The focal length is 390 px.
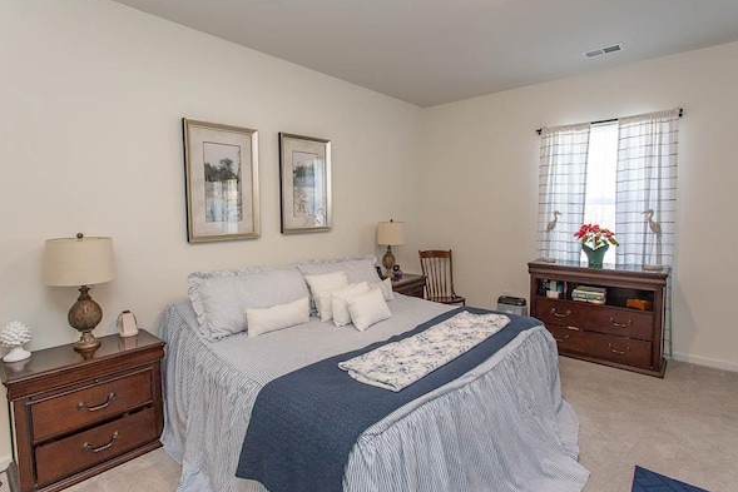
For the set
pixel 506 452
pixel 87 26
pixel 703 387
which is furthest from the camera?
pixel 703 387

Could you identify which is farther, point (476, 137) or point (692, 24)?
point (476, 137)

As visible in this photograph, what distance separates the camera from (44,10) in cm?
227

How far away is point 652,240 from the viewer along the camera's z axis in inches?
141

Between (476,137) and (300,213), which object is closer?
(300,213)

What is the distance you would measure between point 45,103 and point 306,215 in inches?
79.6

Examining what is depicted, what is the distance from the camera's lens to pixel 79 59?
7.90 ft

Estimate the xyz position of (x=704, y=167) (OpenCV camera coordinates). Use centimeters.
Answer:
(296, -70, 335)

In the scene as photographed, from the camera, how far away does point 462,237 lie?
4877 millimetres

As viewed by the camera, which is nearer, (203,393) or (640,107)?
(203,393)

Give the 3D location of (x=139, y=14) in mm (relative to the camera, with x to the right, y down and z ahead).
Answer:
(-1537, -1557, 2628)

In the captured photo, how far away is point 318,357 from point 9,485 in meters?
1.74

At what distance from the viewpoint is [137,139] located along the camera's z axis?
2.67 m

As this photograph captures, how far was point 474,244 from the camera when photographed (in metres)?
4.79

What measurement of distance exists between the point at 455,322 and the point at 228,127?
229 cm

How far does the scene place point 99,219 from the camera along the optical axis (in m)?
2.54

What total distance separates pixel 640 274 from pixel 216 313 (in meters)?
3.40

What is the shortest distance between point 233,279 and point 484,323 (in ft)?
5.79

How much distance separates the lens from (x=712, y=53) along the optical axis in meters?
3.24

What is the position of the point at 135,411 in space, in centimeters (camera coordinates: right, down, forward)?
(-140, 99, 240)

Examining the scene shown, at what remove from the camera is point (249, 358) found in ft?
7.14

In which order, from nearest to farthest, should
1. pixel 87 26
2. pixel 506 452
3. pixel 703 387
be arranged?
pixel 506 452
pixel 87 26
pixel 703 387

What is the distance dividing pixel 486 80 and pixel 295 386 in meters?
3.62
